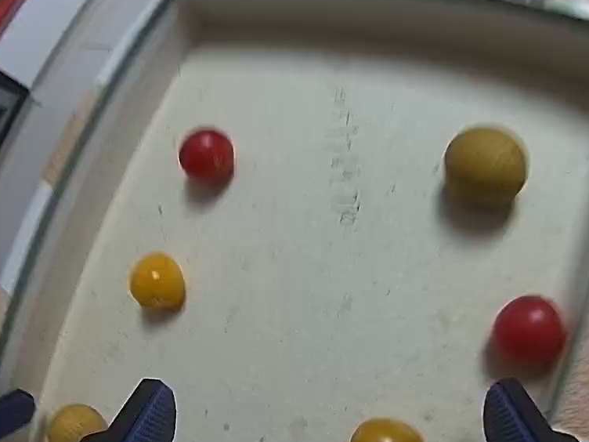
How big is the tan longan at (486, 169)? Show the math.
True span ≈ 2.6 cm
Edge pixels: (486, 125), (486, 208)
Span in pixels = 208 - 125 = 83 px
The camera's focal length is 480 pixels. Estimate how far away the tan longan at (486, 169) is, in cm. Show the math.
Depth = focal length × true span / span in pixels = 480 × 2.6 / 83 = 15.0 cm
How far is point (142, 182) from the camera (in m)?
0.211
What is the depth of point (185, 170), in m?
0.187
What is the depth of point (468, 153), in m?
0.142
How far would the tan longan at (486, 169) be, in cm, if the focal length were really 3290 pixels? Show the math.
Depth = focal length × true span / span in pixels = 3290 × 2.6 / 83 = 103.1 cm
